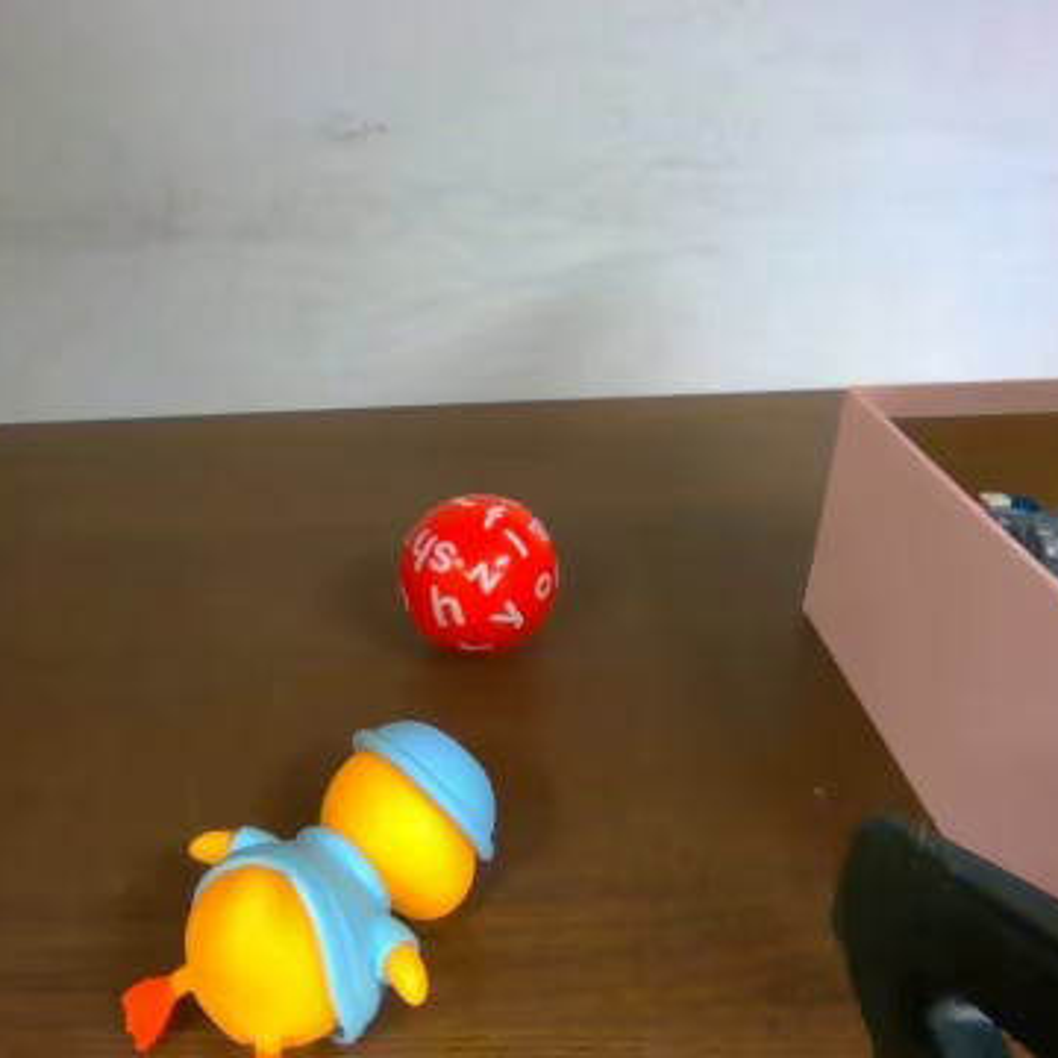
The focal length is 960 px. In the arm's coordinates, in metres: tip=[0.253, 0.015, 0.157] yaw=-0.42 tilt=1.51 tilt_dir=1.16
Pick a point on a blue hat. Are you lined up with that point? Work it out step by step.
Blue hat: at (421, 750)
Going straight down, the gripper lands: below the picture
Error right in the picture ≈ 0.002 m
Error up in the picture ≈ 0.152 m
Picture right, in the arm's axes = (cos(yaw), sin(yaw)) = (cos(-0.42), sin(-0.42)) = (0.913, -0.408)
Picture up, in the arm's axes = (-sin(yaw), cos(yaw)) = (0.408, 0.913)
Move = error right × picture right + error up × picture up = 0.002 × (0.913, -0.408) + 0.152 × (0.408, 0.913) = (0.064, 0.138) m
Target = tip + move = (0.253, 0.015) + (0.064, 0.138) = (0.317, 0.153) m
Distance to move = √(0.064² + 0.138²) = 0.152 m
Lined up (within 0.02 m)? 0.152 ≥ 0.02, so no
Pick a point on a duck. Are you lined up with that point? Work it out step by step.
Duck: at (295, 936)
Going straight down, the gripper lands: below the picture
Error right in the picture ≈ -0.031 m
Error up in the picture ≈ 0.091 m
Picture right, in the arm's axes = (cos(yaw), sin(yaw)) = (cos(-0.42), sin(-0.42)) = (0.913, -0.408)
Picture up, in the arm's axes = (-sin(yaw), cos(yaw)) = (0.408, 0.913)
Move = error right × picture right + error up × picture up = -0.031 × (0.913, -0.408) + 0.091 × (0.408, 0.913) = (0.009, 0.096) m
Target = tip + move = (0.253, 0.015) + (0.009, 0.096) = (0.262, 0.111) m
Distance to move = √(0.009² + 0.096²) = 0.096 m
Lined up (within 0.02 m)? 0.096 ≥ 0.02, so no
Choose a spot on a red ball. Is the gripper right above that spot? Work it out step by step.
Red ball: at (480, 571)
Going straight down, the gripper lands: below the picture
Error right in the picture ≈ 0.027 m
Error up in the picture ≈ 0.249 m
Picture right, in the arm's axes = (cos(yaw), sin(yaw)) = (cos(-0.42), sin(-0.42)) = (0.913, -0.408)
Picture up, in the arm's axes = (-sin(yaw), cos(yaw)) = (0.408, 0.913)
Move = error right × picture right + error up × picture up = 0.027 × (0.913, -0.408) + 0.249 × (0.408, 0.913) = (0.126, 0.216) m
Target = tip + move = (0.253, 0.015) + (0.126, 0.216) = (0.379, 0.231) m
Distance to move = √(0.126² + 0.216²) = 0.250 m
Lined up (within 0.02 m)? 0.250 ≥ 0.02, so no
